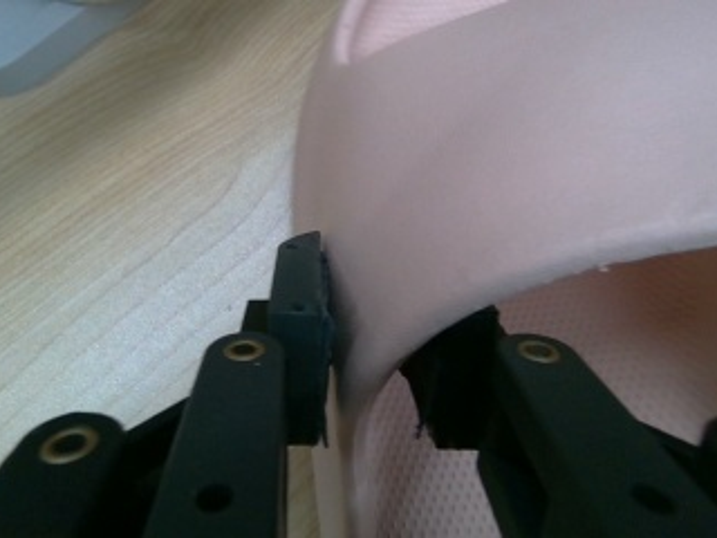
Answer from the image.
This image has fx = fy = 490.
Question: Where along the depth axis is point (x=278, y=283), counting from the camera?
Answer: 8.4 cm

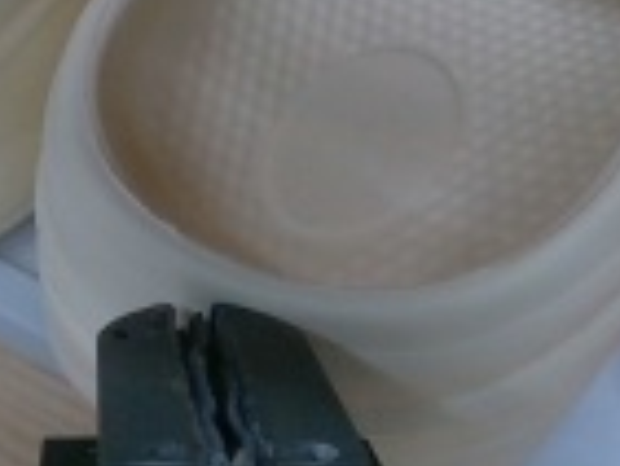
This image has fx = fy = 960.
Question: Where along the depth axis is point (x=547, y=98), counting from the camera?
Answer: 15.3 cm

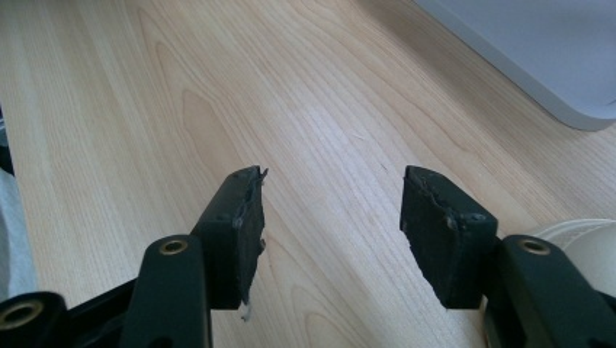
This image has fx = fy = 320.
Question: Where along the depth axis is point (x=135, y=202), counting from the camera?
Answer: 19.6 cm

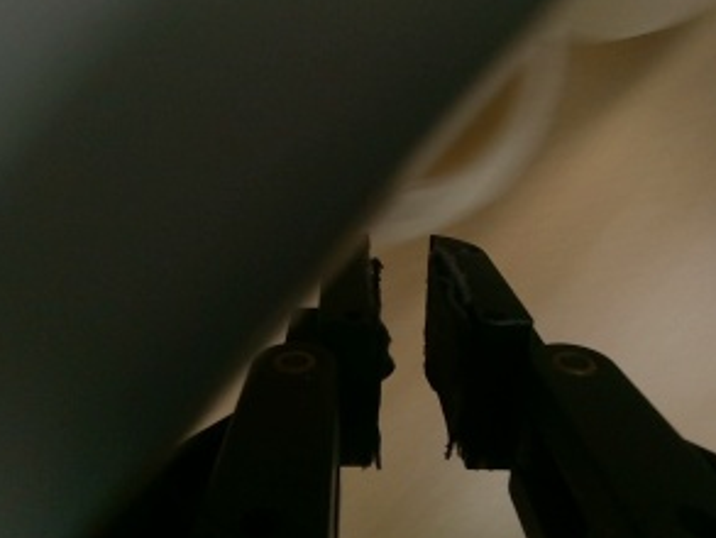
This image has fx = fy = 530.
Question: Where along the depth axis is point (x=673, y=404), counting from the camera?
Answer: 18.8 cm

